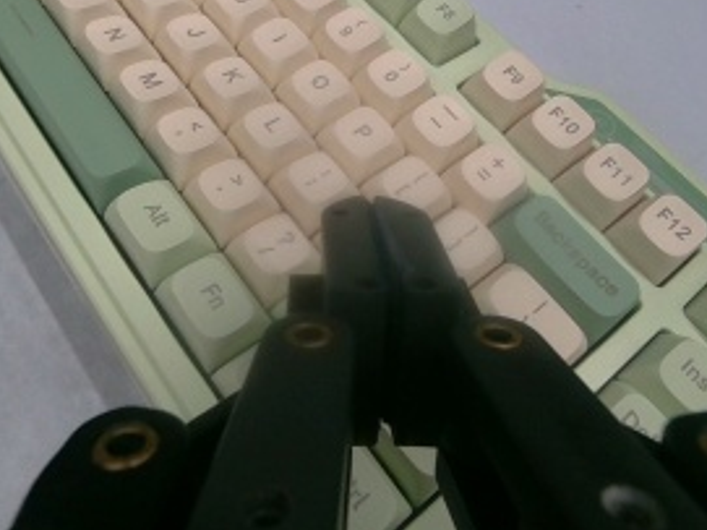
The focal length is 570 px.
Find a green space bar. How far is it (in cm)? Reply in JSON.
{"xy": [87, 131], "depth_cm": 13.8}
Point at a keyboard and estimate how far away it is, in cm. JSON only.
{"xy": [225, 71], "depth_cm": 15.1}
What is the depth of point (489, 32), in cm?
17.7
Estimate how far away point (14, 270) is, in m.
0.146
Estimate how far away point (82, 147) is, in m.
0.135
